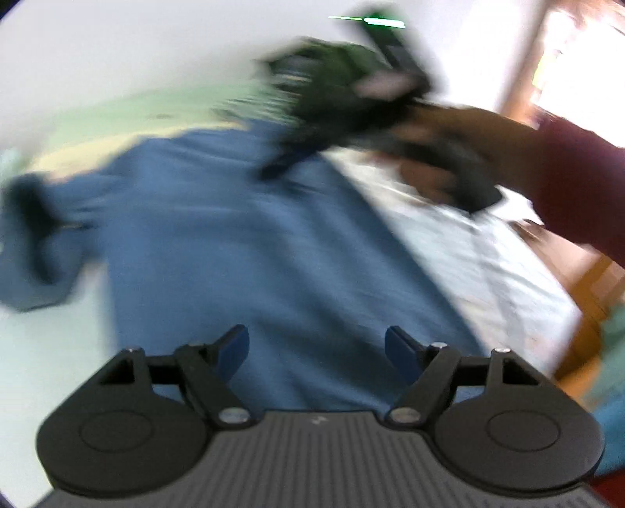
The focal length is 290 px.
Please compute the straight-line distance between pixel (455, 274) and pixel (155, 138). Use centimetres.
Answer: Roughly 45.1 centimetres.
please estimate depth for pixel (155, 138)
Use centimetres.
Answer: Roughly 35.4 centimetres.
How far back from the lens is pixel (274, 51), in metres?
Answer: Roughly 0.590 metres.
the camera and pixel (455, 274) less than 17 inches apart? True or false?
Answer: True.
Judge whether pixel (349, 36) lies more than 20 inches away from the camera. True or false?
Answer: True.
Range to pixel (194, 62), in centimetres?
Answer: Roughly 51.8 centimetres.
